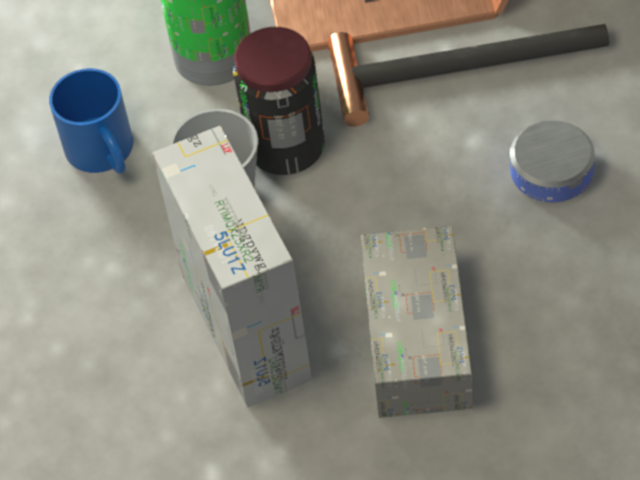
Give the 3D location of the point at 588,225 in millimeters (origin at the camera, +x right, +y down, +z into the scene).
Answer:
(270, -15, 1941)

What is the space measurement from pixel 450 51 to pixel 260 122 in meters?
0.245

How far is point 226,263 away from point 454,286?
0.827 feet

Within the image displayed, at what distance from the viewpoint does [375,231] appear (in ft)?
6.419

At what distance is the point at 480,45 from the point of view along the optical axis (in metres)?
2.054

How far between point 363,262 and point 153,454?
271 millimetres

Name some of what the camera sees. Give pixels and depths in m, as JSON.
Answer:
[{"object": "box", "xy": [416, 322], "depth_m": 1.813}, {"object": "can", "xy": [552, 161], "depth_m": 1.946}]

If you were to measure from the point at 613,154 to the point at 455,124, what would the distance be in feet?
0.550

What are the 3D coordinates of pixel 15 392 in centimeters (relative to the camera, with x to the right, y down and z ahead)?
(-29.6, 14.8, 188.1)

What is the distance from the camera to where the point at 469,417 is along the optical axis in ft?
5.991

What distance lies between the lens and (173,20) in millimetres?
2012

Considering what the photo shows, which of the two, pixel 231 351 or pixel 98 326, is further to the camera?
pixel 98 326

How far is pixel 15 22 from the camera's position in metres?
2.157

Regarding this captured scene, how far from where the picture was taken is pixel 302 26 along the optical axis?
2.105 meters

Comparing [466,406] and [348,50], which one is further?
[348,50]

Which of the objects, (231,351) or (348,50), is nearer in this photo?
(231,351)

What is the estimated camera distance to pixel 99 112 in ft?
6.752

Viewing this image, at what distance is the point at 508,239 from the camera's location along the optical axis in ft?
6.360
